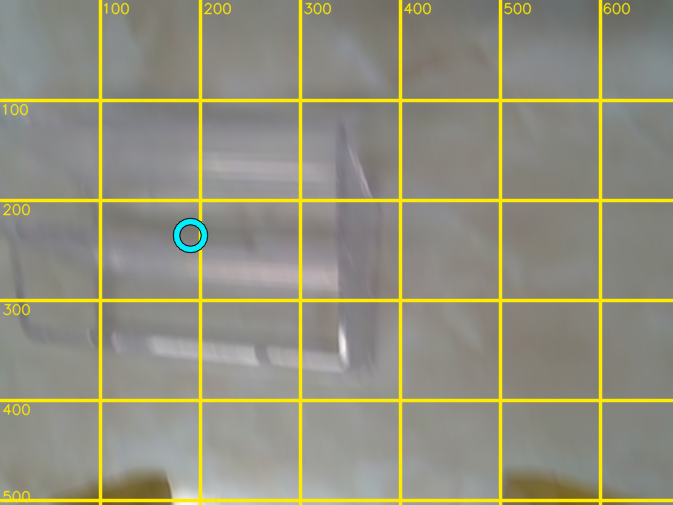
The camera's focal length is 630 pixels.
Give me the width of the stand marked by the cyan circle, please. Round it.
0.09 metres
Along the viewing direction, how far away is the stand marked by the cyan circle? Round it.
0.23 metres
